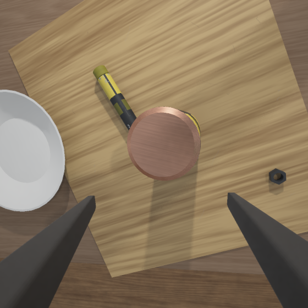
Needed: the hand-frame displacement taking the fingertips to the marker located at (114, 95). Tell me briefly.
56mm to the left, 47mm up and 181mm forward to get there.

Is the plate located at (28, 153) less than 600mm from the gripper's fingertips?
Yes

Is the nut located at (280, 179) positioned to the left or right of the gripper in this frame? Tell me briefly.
From what I can see, right.

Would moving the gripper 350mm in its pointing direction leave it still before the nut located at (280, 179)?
No

